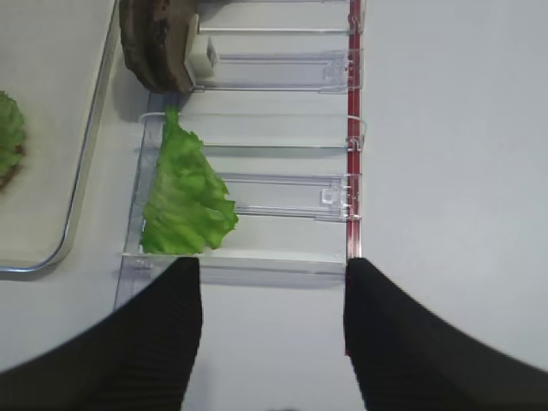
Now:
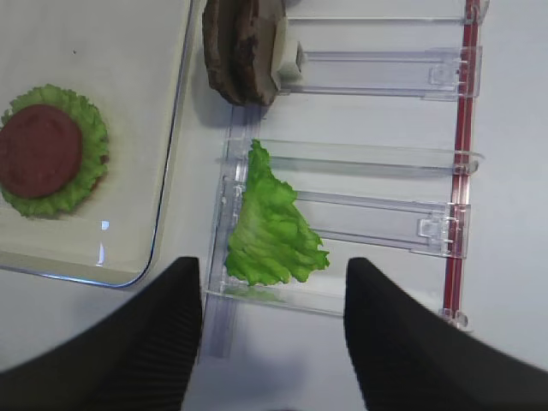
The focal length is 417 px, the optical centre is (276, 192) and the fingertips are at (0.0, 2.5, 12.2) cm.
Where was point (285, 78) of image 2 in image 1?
[199, 74]
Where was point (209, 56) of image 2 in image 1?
[124, 36]
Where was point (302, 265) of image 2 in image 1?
[214, 227]
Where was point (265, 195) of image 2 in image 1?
[174, 150]
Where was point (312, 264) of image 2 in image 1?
[222, 220]
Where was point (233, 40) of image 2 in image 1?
[147, 23]
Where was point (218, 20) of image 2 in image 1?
[133, 5]
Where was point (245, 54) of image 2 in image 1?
[157, 32]
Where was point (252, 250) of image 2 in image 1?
[165, 217]
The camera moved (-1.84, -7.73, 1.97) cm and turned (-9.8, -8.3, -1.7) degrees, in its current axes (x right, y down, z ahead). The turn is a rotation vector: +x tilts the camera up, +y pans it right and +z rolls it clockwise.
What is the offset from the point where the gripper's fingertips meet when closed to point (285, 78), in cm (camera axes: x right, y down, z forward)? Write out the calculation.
Same point in image 1: (199, 74)
Lens distortion: small
Without the rotation = (199, 74) rotated by (9.8, 8.3, 1.7) degrees = (262, -7)
Parallax in y = -7 - 78 = -85 px
Pixels from centre = -7 - 192 = -199 px
Depth = (focal length × move down - pixels from centre × move ahead) / parallax = (417 × (-7.73) - (-199) × 1.97) / (-85) = (-3223.41 - (-392.03)) / (-85) = -2831.38 / (-85) = 33.3 cm
Right of the camera = (x - centre x) × depth / focal length = (285 - 276) × 33.3 / 417 = 0.7 cm
Down from the camera = (y - centre y) × depth / focal length = (78 - 192) × 33.3 / 417 = -9.1 cm
From the fingertips = (right, down, depth) - fingertips = (0.7, -9.1, 33.3) - (0.0, 2.5, 12.2) = (0.7, -11.6, 21.1) cm
Would the fingertips close on that exact spot? no
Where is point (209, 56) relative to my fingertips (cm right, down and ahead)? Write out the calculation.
Same point in image 1: (124, 36)
Lens distortion: small
Without the rotation = (124, 36) rotated by (9.8, 8.3, 1.7) degrees = (186, -47)
Parallax in y = -47 - 56 = -103 px
Pixels from centre = -47 - 192 = -239 px
Depth = (focal length × move down - pixels from centre × move ahead) / parallax = (417 × (-7.73) - (-239) × 1.97) / (-103) = (-3223.41 - (-470.83)) / (-103) = -2752.58 / (-103) = 26.7 cm
Right of the camera = (x - centre x) × depth / focal length = (209 - 276) × 26.7 / 417 = -4.3 cm
Down from the camera = (y - centre y) × depth / focal length = (56 - 192) × 26.7 / 417 = -8.7 cm
From the fingertips = (right, down, depth) - fingertips = (-4.3, -8.7, 26.7) - (0.0, 2.5, 12.2) = (-4.3, -11.2, 14.5) cm
Would the fingertips close on that exact spot? no
